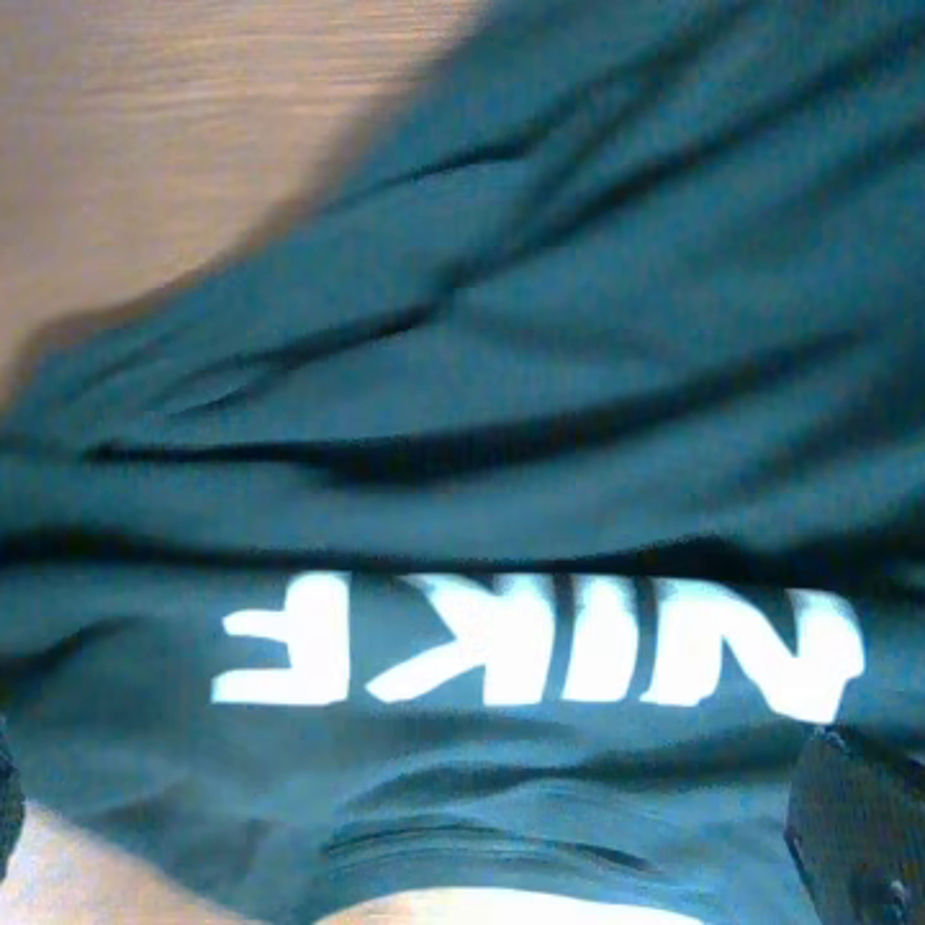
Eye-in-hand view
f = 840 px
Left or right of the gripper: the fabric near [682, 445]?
right
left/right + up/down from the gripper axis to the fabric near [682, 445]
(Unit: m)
right by 0.116 meters and down by 0.070 meters
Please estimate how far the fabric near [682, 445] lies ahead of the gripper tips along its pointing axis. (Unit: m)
0.253 meters
